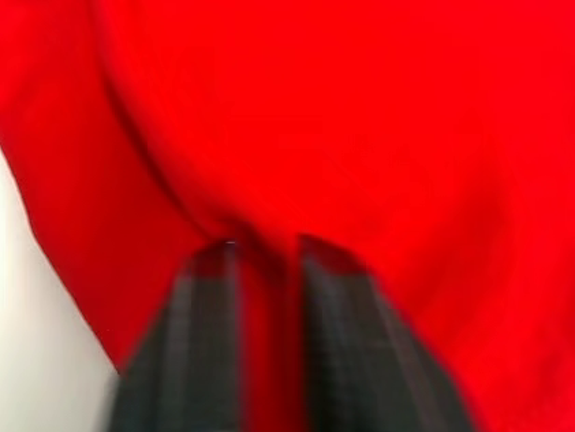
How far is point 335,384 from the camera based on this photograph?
0.218 feet

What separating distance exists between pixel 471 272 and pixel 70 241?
0.09m

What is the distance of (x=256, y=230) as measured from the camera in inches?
4.13

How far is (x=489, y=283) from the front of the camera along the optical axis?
0.10 metres

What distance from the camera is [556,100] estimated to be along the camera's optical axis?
0.411 feet

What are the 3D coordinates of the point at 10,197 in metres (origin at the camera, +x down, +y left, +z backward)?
(-0.005, 0.076, -0.140)

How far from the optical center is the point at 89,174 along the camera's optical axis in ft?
0.41

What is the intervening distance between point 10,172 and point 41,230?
0.03 meters

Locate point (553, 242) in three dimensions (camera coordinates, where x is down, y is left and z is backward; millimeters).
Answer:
(5, -51, -109)

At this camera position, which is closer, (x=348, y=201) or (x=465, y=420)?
(x=465, y=420)

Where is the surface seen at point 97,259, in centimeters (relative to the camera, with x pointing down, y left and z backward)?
(1.0, 4.2, -11.6)

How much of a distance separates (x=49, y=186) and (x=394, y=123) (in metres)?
0.08

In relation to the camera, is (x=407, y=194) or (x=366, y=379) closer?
(x=366, y=379)

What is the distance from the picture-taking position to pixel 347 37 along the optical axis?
0.13 m

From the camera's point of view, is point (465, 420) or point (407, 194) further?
point (407, 194)

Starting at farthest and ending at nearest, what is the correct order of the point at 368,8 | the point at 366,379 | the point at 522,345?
the point at 368,8
the point at 522,345
the point at 366,379

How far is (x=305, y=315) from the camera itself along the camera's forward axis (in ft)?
0.26

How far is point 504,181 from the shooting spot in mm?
115

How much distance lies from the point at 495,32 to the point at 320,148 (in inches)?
2.15

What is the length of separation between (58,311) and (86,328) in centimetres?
1.0

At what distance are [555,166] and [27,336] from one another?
12.5cm

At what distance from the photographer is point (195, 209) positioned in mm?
112

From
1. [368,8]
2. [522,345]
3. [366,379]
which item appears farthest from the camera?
[368,8]
